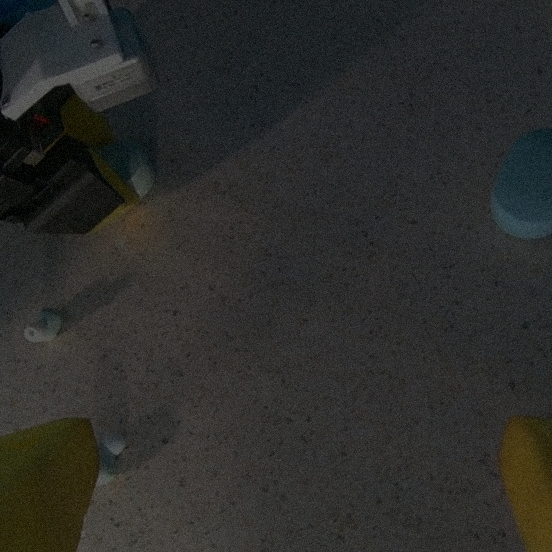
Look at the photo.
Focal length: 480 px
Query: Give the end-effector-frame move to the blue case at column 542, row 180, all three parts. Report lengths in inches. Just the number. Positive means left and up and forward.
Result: [-4.9, +0.2, +6.4]
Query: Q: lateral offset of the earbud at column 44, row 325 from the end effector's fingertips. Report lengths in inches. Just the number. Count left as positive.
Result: +6.1
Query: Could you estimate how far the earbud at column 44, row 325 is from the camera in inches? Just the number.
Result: 11.5
